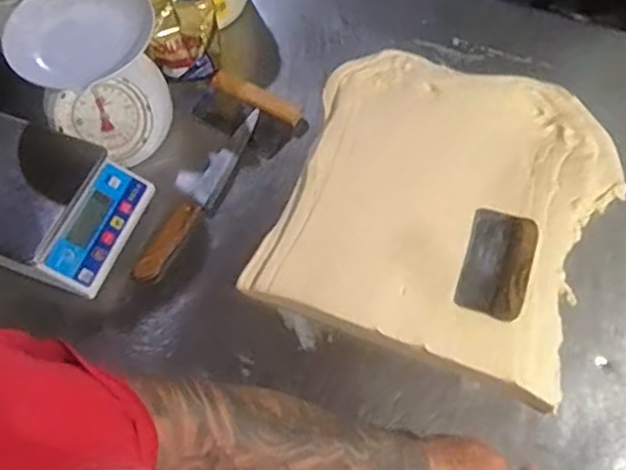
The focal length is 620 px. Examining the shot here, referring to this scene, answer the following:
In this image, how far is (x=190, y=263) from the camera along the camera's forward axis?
80.4 cm

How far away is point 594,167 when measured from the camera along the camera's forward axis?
0.864 metres

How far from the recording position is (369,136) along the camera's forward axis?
881 mm

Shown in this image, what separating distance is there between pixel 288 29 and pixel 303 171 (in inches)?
11.60

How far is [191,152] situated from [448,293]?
0.419 meters

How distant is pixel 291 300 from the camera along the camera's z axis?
780 mm

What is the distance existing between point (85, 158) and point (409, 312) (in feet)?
1.530

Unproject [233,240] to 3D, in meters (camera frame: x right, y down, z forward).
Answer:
(-0.106, 0.006, 0.825)

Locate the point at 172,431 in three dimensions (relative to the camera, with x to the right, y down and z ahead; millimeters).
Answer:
(-102, 141, 451)

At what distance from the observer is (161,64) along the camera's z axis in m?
0.885

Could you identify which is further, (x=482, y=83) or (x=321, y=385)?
(x=482, y=83)

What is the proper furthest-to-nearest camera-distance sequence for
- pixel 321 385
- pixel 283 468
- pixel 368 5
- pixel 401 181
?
1. pixel 368 5
2. pixel 401 181
3. pixel 321 385
4. pixel 283 468

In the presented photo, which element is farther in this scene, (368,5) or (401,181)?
(368,5)

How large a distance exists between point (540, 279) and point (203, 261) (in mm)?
420

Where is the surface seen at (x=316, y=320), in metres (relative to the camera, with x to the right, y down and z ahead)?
(0.004, 0.104, 0.775)

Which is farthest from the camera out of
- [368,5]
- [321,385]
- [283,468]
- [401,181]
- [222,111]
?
[368,5]

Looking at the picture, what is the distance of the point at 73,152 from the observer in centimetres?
80.7

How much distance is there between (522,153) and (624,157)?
0.158 m

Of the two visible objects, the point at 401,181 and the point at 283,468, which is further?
the point at 401,181

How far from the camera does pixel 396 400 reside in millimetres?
746

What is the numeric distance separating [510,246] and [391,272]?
15.2cm

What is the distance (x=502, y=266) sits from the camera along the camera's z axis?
77.8 cm

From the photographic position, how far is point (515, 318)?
29.29 inches
